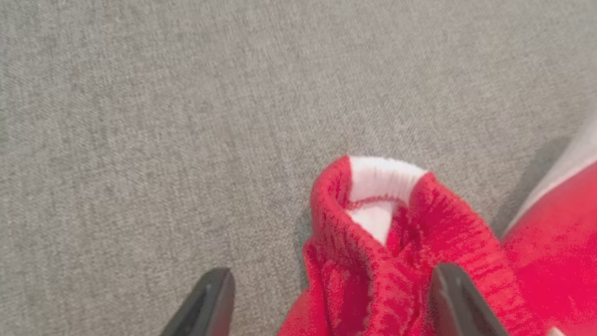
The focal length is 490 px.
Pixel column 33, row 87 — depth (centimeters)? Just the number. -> 15.2
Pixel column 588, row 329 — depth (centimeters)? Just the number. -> 10.6
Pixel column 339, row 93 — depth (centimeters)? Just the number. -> 15.4
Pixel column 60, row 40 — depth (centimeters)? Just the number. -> 15.9
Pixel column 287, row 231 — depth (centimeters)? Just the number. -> 13.3
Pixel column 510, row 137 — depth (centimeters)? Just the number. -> 15.3
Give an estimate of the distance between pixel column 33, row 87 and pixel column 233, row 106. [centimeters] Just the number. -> 5.9
